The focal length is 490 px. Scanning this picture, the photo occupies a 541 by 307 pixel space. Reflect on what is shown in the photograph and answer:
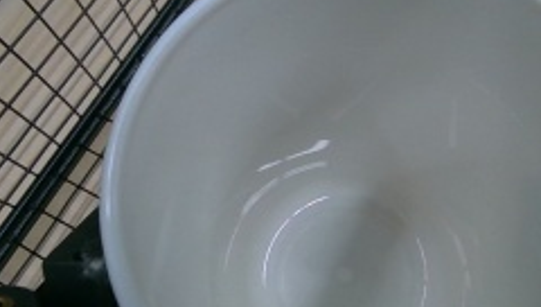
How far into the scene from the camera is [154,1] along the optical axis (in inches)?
7.95

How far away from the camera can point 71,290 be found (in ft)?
0.234

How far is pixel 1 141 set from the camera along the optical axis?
0.641ft

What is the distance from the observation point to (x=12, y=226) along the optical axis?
176 millimetres

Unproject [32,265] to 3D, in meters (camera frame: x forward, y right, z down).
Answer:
(0.174, -0.081, 0.038)

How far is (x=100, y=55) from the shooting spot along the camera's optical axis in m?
0.205

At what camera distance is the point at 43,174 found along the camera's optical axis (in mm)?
180

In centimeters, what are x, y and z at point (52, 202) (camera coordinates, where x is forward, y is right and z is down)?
(18.1, -7.7, 1.7)

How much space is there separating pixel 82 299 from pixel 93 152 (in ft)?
0.402

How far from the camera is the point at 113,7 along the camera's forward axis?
0.700 ft

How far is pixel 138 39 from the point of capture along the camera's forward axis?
199mm

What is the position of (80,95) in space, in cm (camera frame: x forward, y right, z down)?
(19.9, -7.4, -2.2)

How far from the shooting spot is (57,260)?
71 millimetres
